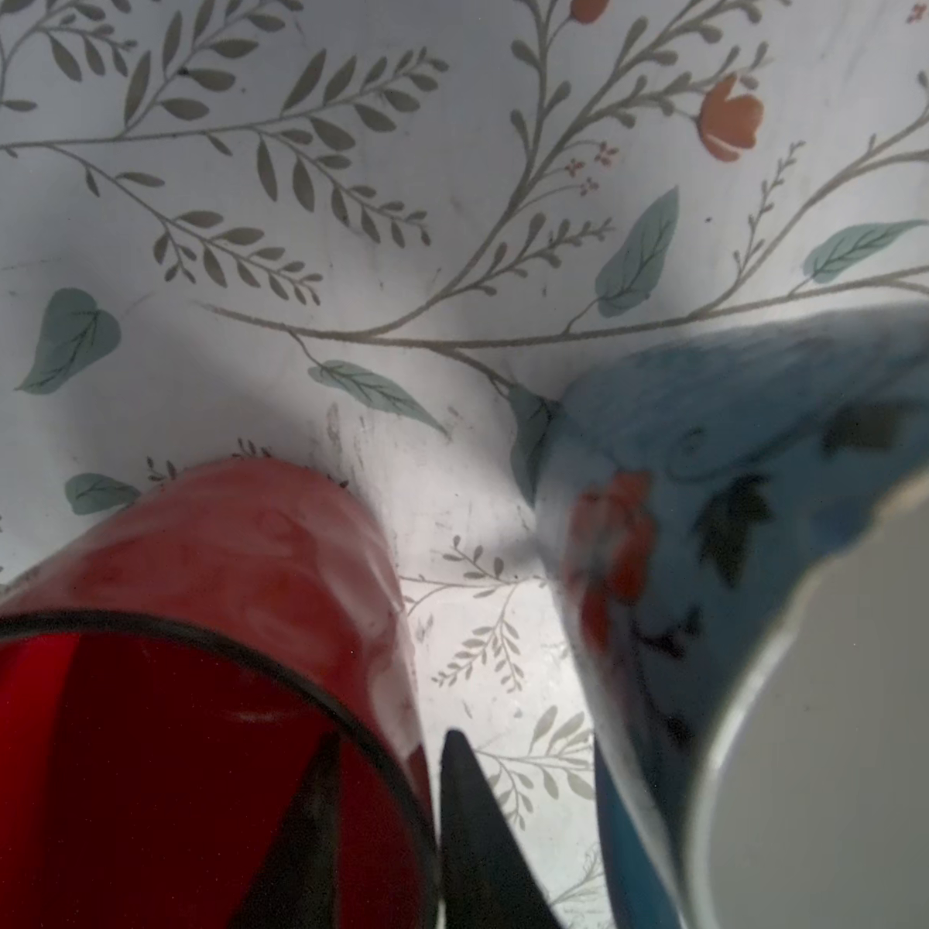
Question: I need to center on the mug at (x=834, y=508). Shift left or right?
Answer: right

